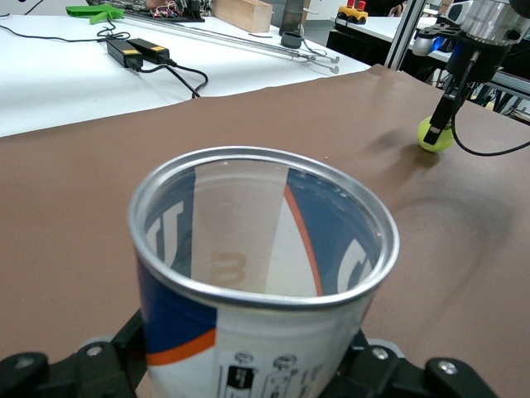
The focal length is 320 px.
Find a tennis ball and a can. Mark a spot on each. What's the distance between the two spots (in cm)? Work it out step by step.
Tennis ball: pixel (444, 141), depth ≈ 57.8 cm
Can: pixel (267, 250), depth ≈ 15.9 cm
Gap across the image ≈ 34.8 cm
Depth gap = 57.8 − 15.9 = 41.9 cm
Straight-line distance = √(gap across the image² + depth gap²) = √(34.8² + 41.9²) = 54.5 cm
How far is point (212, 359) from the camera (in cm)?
9.1
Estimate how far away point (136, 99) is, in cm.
60.6
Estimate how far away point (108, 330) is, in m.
0.263
